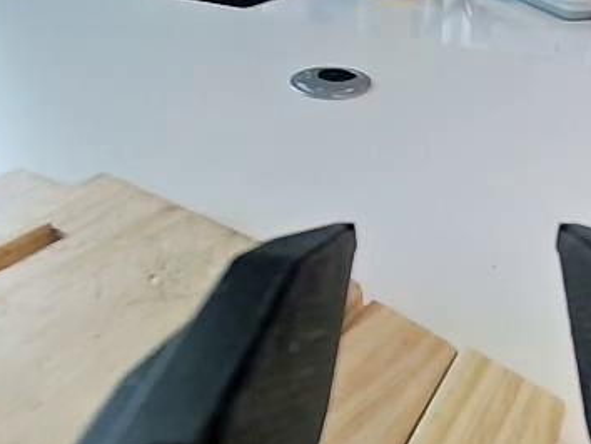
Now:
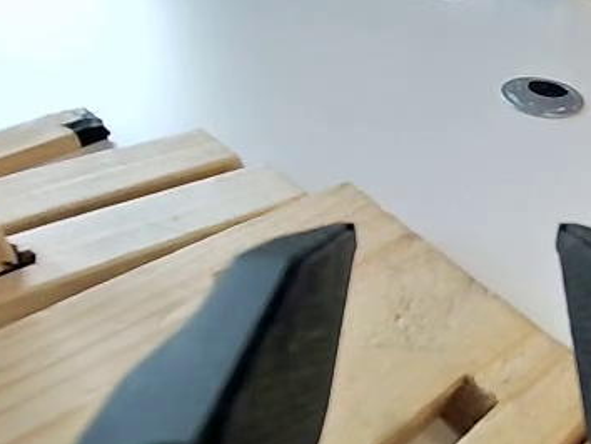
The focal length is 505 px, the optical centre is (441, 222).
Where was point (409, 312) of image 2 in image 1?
[166, 271]
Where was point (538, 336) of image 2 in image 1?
hidden
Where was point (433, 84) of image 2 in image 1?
[220, 83]
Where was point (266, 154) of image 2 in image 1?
[23, 169]
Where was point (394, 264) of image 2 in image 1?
[151, 234]
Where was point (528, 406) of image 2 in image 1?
hidden
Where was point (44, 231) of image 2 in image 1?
out of view
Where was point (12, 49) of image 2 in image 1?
out of view
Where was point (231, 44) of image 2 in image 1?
out of view
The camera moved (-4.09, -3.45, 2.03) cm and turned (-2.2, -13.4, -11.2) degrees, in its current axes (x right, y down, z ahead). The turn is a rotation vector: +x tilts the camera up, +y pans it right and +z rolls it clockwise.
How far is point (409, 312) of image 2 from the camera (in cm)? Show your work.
Same point in image 1: (166, 271)
Lens distortion: small
With the camera's turn undone = (166, 271) rotated by (2.2, 13.4, 11.2) degrees = (302, 210)
Shift in x = 302 - 409 = -107 px
Pixels from centre = 302 - 441 = -139 px
Depth = (focal length × move right - pixels from centre × move ahead) / shift = (505 × (-4.09) - (-139) × 2.03) / (-107) = (-2065.45 - (-282.17)) / (-107) = -1783.28 / (-107) = 16.7 cm
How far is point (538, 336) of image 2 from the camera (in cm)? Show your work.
Same point in image 1: hidden, so can't triangulate
Estimated depth ≈ 16.3 cm
